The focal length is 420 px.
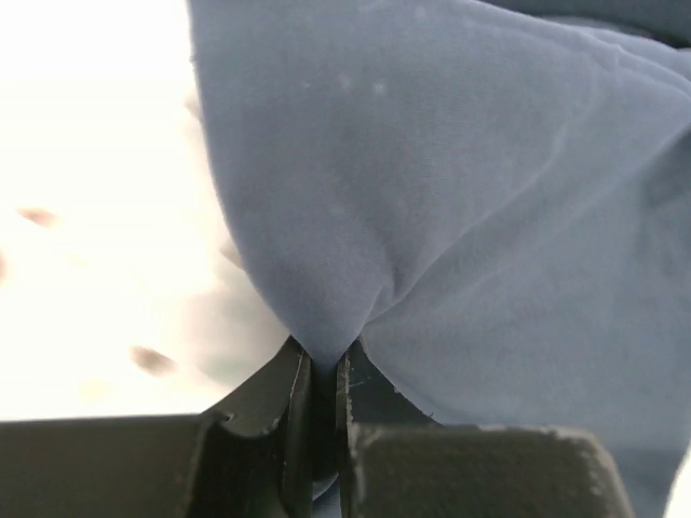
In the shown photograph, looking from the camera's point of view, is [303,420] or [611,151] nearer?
[303,420]

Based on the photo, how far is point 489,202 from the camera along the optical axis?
0.512 ft

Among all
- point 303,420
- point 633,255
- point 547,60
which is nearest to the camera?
point 303,420

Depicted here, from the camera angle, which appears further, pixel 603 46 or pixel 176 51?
pixel 603 46

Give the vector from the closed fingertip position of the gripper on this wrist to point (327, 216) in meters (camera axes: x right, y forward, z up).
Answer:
(0.000, -0.006, 0.040)

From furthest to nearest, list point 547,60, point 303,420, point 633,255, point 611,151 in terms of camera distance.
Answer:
point 633,255, point 611,151, point 547,60, point 303,420

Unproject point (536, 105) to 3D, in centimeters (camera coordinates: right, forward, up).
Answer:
(6.6, 15.1, 5.7)

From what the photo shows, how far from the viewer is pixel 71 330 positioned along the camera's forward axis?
0.132 meters

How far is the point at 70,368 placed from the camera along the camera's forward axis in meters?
0.135

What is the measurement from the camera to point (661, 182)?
18.6 centimetres

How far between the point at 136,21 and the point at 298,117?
0.052 m

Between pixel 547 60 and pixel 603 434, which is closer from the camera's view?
pixel 547 60

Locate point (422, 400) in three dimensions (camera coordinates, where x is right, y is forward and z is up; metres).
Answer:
(0.029, 0.175, -0.058)

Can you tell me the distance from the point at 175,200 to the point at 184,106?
2.9 cm

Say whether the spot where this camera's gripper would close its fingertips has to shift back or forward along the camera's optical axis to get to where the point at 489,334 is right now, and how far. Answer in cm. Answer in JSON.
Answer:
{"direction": "forward", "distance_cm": 3.0}

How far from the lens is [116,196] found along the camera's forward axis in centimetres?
12.7

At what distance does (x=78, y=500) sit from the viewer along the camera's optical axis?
1.16 inches

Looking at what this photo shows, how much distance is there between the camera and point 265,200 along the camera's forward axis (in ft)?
0.452

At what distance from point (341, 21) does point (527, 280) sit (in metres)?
0.122

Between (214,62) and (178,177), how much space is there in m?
0.036

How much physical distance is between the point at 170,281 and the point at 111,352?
0.031m

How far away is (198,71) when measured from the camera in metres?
0.124

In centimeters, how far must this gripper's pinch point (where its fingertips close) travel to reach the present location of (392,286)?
2.8

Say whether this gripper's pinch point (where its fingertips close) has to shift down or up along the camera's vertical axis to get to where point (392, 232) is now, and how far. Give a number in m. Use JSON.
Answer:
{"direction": "up", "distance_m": 0.035}

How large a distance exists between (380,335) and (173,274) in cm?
7.6

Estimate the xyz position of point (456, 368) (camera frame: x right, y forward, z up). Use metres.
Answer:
(0.044, 0.177, -0.045)

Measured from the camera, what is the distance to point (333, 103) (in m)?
0.136
